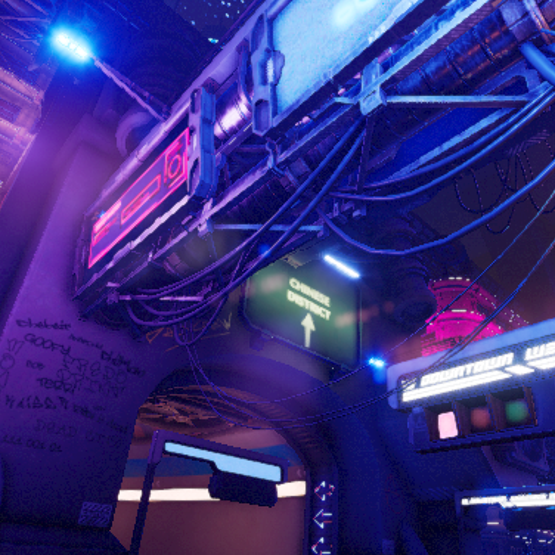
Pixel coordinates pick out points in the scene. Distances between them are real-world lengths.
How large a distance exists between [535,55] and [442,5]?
1604 millimetres

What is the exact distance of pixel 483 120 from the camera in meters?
8.36

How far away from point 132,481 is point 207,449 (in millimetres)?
23926

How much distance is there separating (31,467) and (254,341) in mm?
9378

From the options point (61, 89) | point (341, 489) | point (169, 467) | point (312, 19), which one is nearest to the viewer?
point (312, 19)

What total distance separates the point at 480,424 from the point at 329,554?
2022cm

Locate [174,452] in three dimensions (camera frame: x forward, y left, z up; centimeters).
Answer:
(1447, 307, -538)

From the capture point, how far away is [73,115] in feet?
74.1

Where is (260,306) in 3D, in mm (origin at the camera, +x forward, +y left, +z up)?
(21100, 659, -1327)

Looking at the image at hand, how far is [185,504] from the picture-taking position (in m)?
32.8

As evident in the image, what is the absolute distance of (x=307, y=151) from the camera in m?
9.20

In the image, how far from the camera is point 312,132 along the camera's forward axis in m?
8.97

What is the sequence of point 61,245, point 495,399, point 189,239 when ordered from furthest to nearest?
1. point 61,245
2. point 189,239
3. point 495,399

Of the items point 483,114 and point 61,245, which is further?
point 61,245

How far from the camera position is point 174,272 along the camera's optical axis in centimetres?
1334

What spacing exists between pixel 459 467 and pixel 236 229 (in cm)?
1793

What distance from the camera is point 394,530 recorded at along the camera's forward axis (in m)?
22.4

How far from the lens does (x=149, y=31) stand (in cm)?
2169

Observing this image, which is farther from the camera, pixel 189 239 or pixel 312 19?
pixel 189 239

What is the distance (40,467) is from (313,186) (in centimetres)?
1128

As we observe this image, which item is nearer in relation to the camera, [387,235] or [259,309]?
[259,309]

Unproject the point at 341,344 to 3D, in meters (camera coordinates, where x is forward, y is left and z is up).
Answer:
(23.86, -3.38, -3.48)

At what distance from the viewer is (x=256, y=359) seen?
2113 cm
